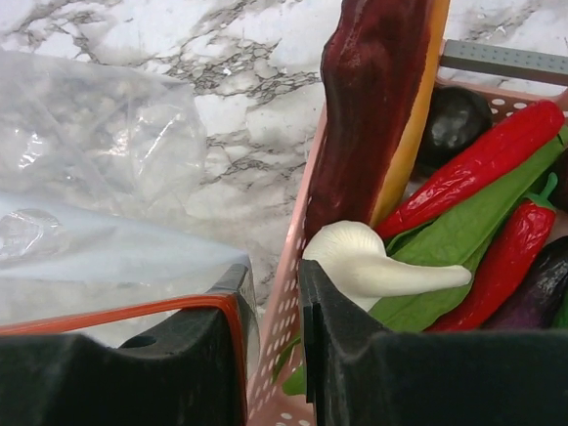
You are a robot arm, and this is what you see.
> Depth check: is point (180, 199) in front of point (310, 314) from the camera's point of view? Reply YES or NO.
NO
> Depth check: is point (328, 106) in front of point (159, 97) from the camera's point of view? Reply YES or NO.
YES
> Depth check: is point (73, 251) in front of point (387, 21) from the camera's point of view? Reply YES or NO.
NO
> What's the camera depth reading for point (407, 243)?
9.7 inches
